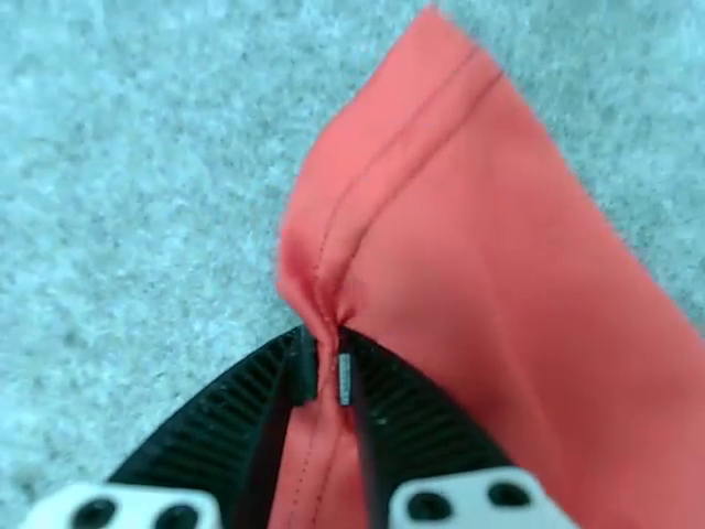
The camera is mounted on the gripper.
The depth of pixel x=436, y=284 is 5 inches.
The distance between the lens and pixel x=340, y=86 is 4 inches.
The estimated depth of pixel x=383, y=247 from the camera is 5 inches.
